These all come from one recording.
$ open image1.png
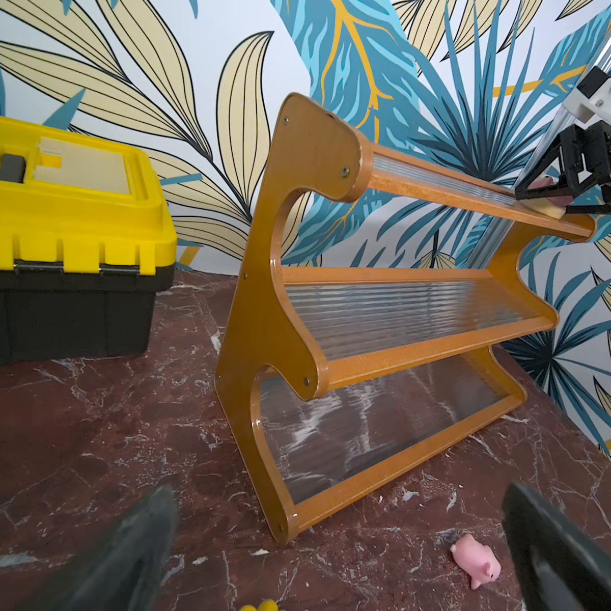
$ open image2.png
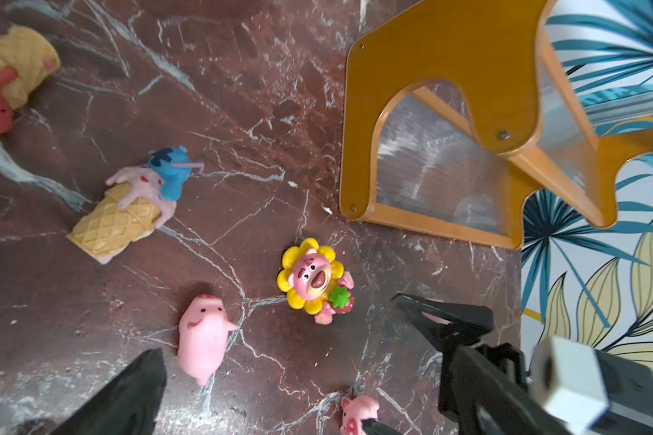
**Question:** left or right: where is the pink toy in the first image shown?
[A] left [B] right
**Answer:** B

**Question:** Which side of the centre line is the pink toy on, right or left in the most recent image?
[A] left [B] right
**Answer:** A

